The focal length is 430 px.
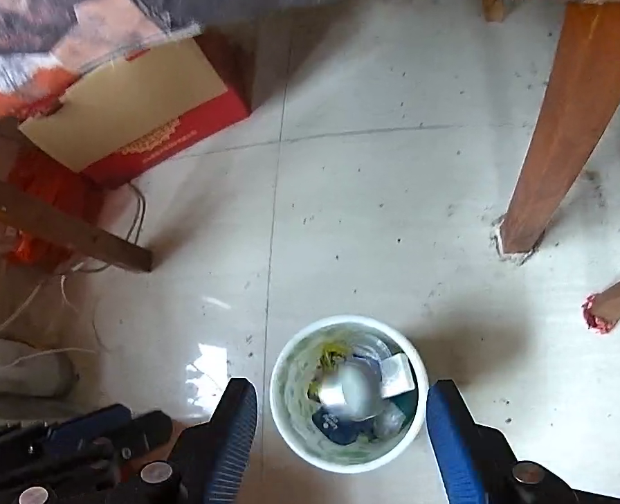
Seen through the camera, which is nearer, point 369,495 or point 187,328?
point 369,495

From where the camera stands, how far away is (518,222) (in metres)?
0.492

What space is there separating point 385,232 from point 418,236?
5.3 centimetres

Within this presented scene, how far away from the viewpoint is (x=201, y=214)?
2.565 ft

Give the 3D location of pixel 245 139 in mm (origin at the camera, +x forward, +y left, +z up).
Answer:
(801, 126, 218)

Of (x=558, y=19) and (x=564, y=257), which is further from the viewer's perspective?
(x=558, y=19)

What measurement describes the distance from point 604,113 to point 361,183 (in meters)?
0.481

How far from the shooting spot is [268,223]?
28.90 inches

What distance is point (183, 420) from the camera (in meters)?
0.683

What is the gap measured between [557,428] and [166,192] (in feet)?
2.677

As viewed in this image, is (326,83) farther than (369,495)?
Yes

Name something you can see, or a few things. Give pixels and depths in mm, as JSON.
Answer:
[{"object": "white box", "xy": [396, 374], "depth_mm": 514}]

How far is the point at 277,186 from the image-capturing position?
75.0 centimetres

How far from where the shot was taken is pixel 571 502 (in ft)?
0.198

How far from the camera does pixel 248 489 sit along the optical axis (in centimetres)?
61.6

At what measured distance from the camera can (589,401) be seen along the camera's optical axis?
50.2 cm

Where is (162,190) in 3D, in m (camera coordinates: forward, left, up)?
(0.829, 0.301, 0.129)

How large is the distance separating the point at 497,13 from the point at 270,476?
0.955 m
